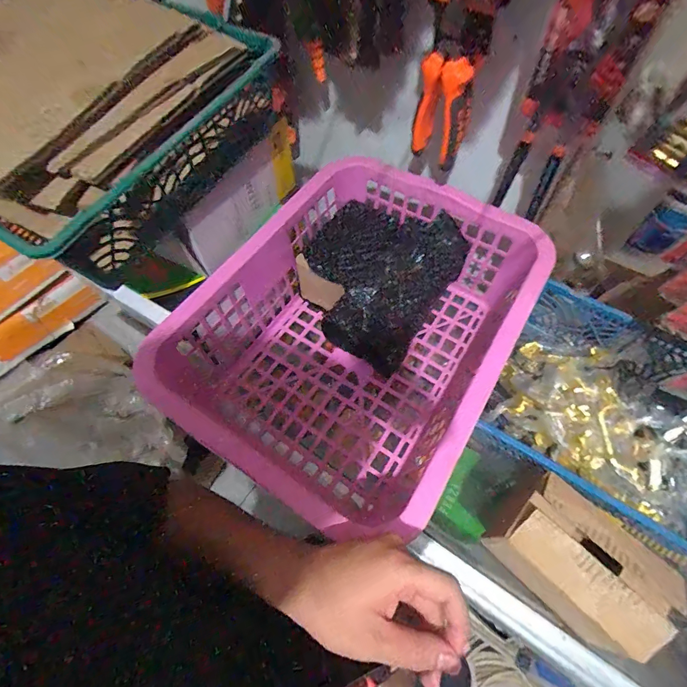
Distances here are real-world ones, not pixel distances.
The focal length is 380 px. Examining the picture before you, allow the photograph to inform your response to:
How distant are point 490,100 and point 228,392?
46.6 cm

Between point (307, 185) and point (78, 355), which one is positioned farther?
point (78, 355)

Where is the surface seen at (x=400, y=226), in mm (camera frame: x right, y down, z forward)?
(78, -159, 513)

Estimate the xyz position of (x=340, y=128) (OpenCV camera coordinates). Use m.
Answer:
(-0.005, -0.336, 0.588)

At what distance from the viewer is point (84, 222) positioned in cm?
30.9

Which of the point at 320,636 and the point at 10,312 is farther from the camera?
the point at 10,312

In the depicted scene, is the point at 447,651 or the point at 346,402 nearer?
the point at 447,651

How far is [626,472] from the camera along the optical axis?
40.5 centimetres

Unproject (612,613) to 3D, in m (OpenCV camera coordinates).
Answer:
(0.220, 0.221, 0.308)

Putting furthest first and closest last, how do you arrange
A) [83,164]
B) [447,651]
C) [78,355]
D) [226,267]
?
[78,355], [226,267], [83,164], [447,651]

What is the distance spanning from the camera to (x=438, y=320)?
0.542 m

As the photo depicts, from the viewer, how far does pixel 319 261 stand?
49.3cm

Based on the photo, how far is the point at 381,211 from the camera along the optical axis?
0.536 metres

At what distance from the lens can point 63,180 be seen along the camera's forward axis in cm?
28.6

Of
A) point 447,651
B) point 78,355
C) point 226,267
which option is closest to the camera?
point 447,651

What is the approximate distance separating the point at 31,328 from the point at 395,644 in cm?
63.5

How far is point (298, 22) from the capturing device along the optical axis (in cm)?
36.2

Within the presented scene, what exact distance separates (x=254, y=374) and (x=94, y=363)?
283mm

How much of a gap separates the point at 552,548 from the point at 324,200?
0.468 metres

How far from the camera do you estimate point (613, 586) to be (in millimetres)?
313

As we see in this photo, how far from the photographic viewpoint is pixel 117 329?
0.586 meters

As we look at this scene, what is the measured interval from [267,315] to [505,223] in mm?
327

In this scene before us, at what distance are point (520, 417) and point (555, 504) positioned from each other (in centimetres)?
11.8
